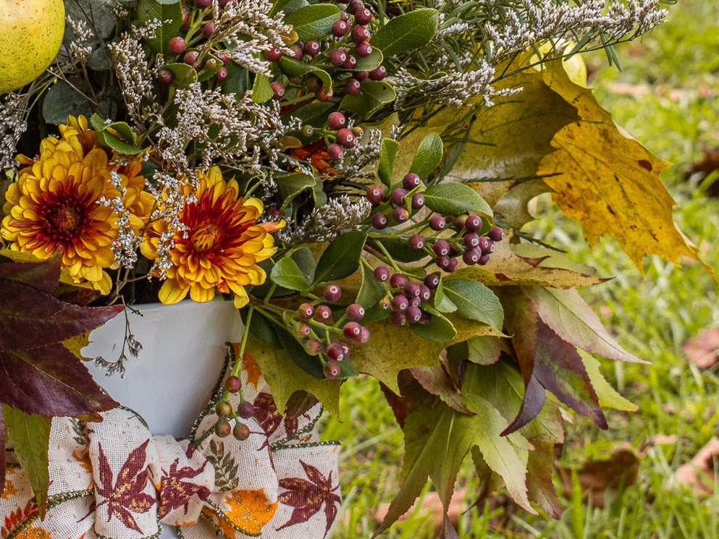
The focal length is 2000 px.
Along the viewing direction, how far away is the surface at <158, 18>?
Around 779 mm
Could you estimate how far the surface at <213, 525> is from the camera?
Around 879 mm
Estimate the distance from the camera to the yellow maple leaf located at <608, 180>.
Around 874 mm
Could you estimate how far the surface at <552, 174> is from the camera?
Around 868 mm
How far into the scene is the surface at <300, 147>, counting from the camera?
Around 822 mm
